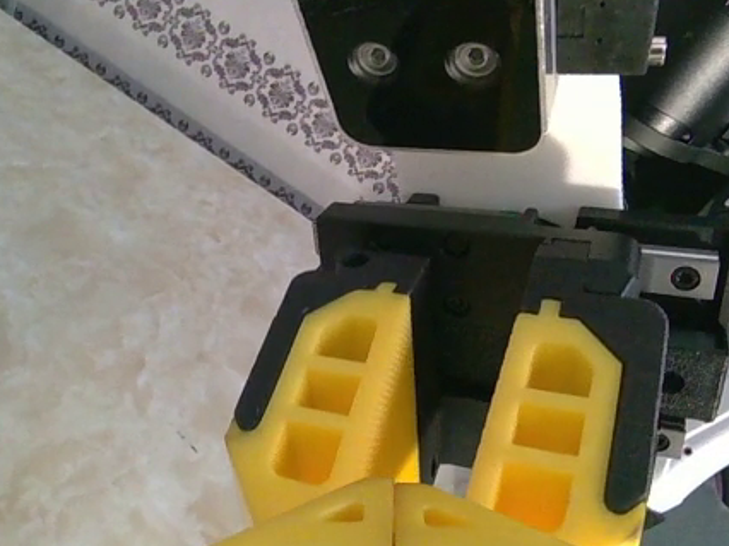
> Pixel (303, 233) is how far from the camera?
72.3 centimeters.
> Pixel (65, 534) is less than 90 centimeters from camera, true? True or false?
True.
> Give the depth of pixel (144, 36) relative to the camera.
78.0 centimeters.
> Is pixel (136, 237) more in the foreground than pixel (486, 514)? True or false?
False.
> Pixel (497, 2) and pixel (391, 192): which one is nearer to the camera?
Pixel (497, 2).
